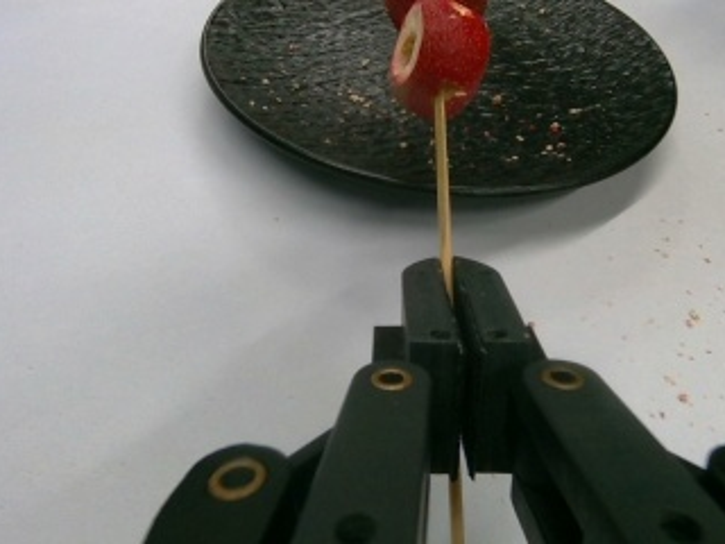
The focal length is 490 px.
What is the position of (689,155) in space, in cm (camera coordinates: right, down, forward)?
(14.8, -5.3, 21.2)

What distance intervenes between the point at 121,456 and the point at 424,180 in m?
0.117

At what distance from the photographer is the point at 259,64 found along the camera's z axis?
212mm

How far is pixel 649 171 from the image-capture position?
20.5 centimetres

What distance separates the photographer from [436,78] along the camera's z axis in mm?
107

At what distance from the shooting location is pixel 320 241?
0.567ft

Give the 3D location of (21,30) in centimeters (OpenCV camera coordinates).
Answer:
(-17.0, -12.1, 25.6)

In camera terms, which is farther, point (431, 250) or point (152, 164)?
point (152, 164)

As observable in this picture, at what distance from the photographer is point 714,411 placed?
0.137 m

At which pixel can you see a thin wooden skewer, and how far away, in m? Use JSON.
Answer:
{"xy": [440, 180], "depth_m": 0.116}

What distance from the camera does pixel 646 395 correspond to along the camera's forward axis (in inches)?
5.51

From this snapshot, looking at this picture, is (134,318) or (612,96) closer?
(134,318)

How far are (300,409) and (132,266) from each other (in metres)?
0.076

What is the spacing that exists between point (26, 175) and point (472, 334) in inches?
7.31

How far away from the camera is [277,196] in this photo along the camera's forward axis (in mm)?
187

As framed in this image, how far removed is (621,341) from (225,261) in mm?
132

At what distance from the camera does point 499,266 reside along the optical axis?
17.0 cm
